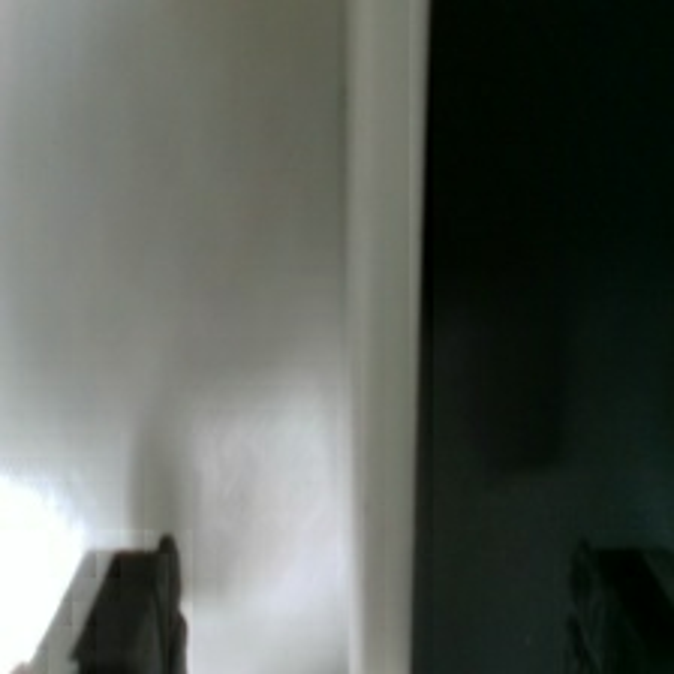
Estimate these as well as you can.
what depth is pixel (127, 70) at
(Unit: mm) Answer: 73 mm
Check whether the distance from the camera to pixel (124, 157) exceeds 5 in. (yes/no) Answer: No
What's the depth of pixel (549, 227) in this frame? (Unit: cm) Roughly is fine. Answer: 9 cm
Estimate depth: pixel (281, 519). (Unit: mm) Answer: 92 mm
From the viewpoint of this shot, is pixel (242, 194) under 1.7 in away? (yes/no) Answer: No
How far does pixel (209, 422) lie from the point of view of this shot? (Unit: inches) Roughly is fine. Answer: 3 in
